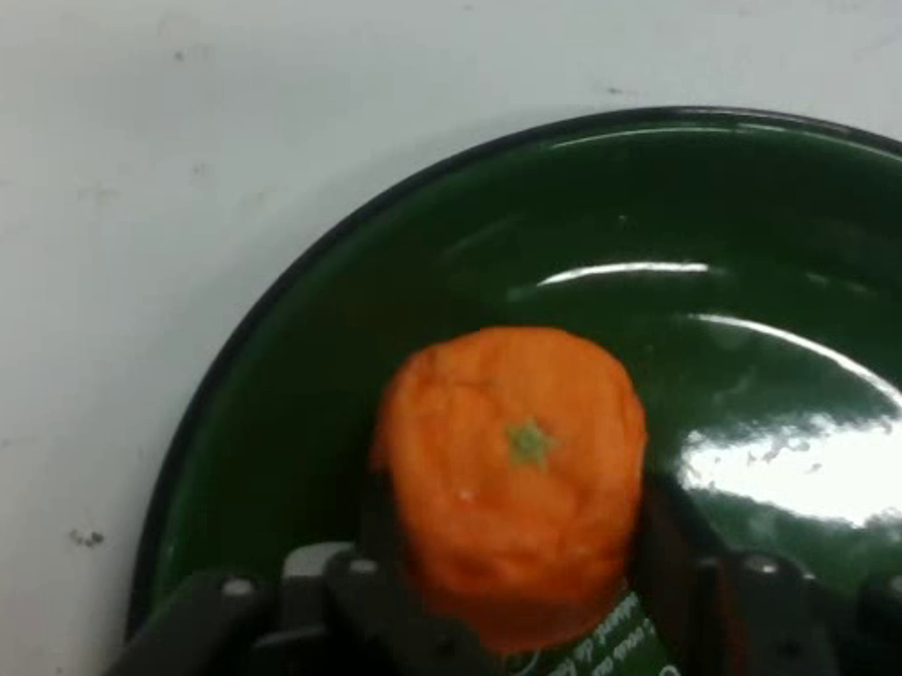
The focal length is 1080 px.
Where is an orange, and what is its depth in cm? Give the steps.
Location: (512, 475)
Endpoints: (466, 335), (585, 631)
Size in pixels = sqrt((585 - 466)^2 + (631 - 335)^2) = 319 px
Actual size: about 5.2 cm
Depth = focal length * actual size / size in pixels = 1080 * 5.2 / 319 = 17.6 cm
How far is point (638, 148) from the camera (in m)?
0.243
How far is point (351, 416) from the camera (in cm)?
24.4
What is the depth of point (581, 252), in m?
0.253
